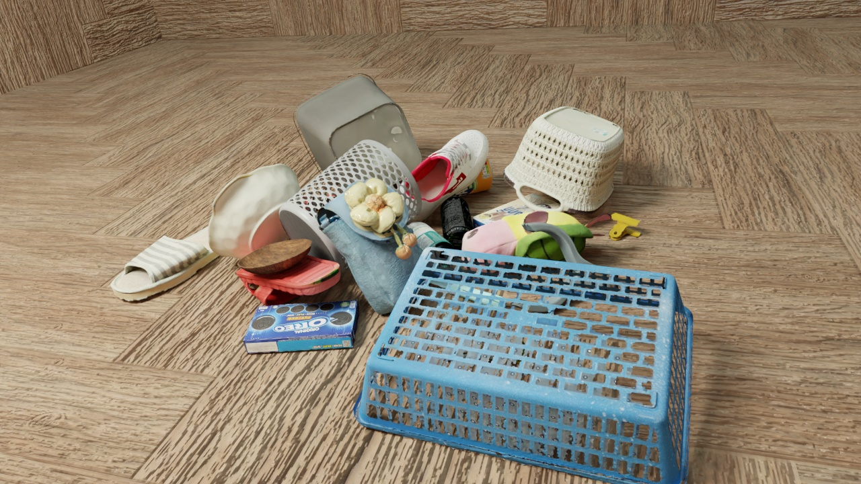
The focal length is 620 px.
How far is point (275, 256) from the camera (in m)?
0.900
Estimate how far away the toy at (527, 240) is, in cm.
96.1
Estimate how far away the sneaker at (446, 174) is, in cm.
112.1
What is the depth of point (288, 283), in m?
0.915
